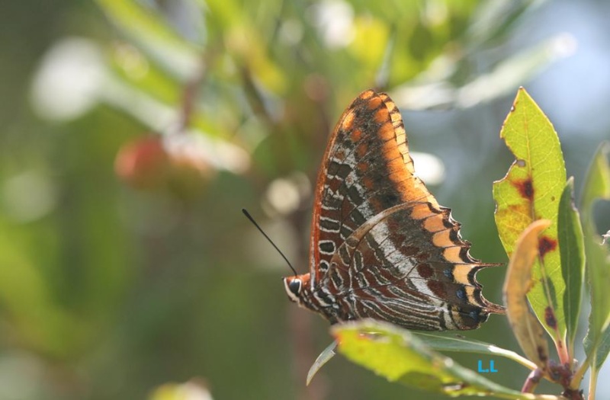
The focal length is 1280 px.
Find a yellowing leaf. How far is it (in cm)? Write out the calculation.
Location: (532, 205)
Endpoints: (521, 88), (564, 360)
Apparent span = sqrt((564 - 521)^2 + (360 - 88)^2) = 275 px
True span: about 5.5 cm
Depth = focal length * true span / apparent span = 1280 * 5.5 / 275 = 25.6 cm
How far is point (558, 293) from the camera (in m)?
0.26
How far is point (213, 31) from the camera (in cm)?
37.8
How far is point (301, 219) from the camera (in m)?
0.38
